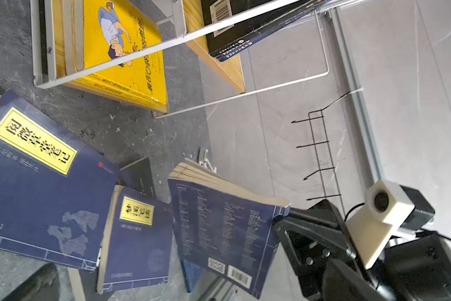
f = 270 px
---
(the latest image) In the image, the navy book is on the left.
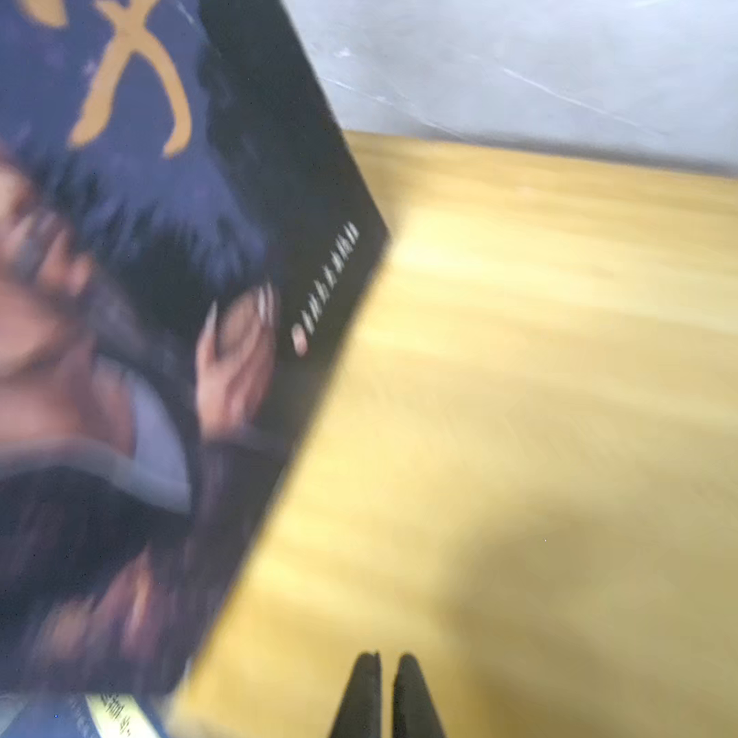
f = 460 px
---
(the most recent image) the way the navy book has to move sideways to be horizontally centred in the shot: right.
